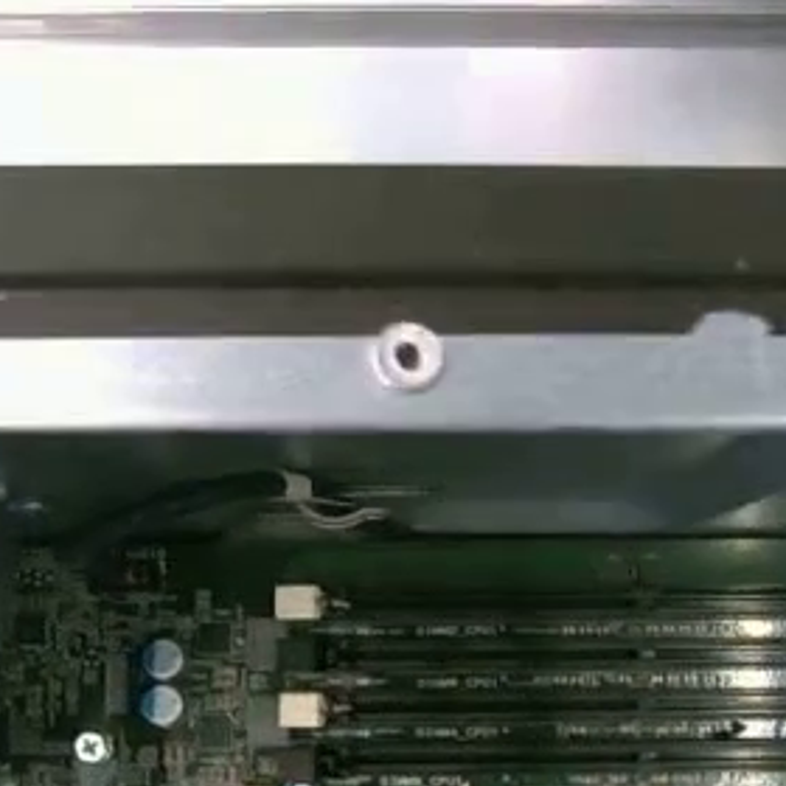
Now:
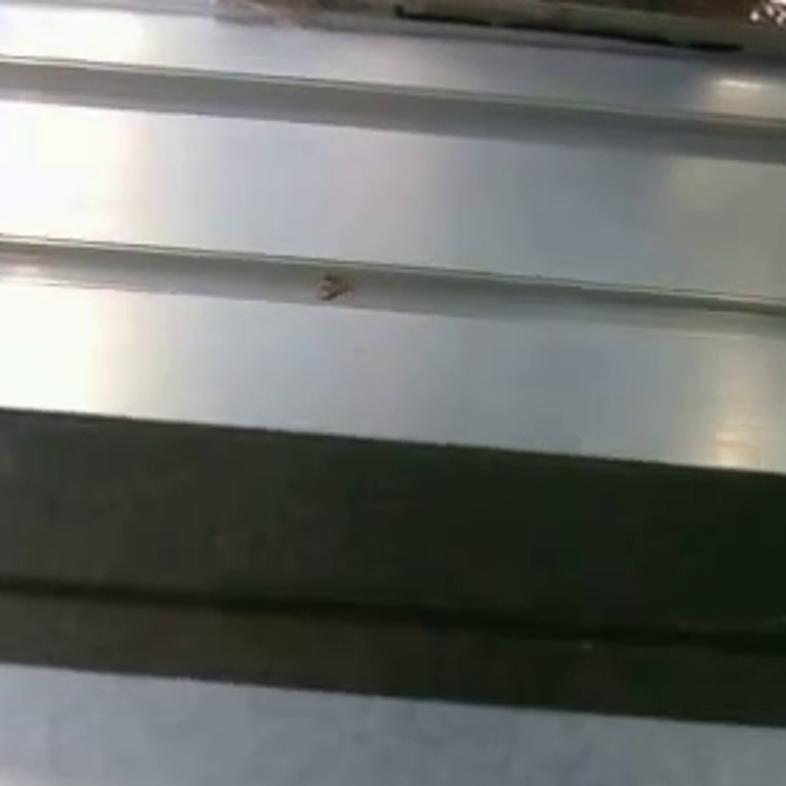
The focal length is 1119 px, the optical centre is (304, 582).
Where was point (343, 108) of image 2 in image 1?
[590, 29]
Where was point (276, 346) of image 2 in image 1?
hidden
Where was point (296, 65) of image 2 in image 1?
out of view
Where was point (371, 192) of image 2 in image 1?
[623, 104]
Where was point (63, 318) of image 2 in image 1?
hidden
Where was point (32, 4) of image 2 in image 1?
out of view
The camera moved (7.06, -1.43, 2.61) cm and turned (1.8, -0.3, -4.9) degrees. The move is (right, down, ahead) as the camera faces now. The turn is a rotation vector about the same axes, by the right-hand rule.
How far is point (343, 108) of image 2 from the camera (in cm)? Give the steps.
Same point in image 1: (590, 29)
Lens distortion: small
With the camera's turn undone = (590, 29) rotated by (-1.8, 0.3, 4.9) degrees = (636, 97)
Shift in x = 636 - 343 = 293 px
Pixels from centre = 636 - 304 = 332 px
Depth = (focal length * move right - pixels from centre * move ahead) / shift = (1119 * 7.06 - 332 * 2.61) / 293 = (7900.14 - 866.52) / 293 = 7033.62 / 293 = 24.0 cm
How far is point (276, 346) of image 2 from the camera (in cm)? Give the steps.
Same point in image 1: hidden, so can't triangulate
Depth by eye ~ 23.8 cm
